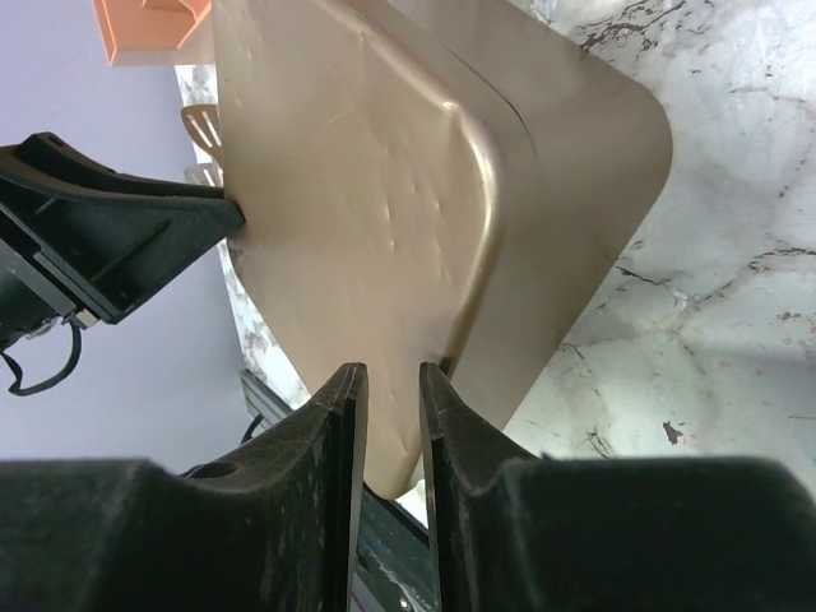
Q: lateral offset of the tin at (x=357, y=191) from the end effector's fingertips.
left by 1 cm
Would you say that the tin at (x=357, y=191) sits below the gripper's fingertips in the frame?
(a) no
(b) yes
(a) no
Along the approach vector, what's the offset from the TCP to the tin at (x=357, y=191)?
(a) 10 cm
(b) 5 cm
(b) 5 cm
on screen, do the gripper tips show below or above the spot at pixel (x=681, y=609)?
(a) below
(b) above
(b) above
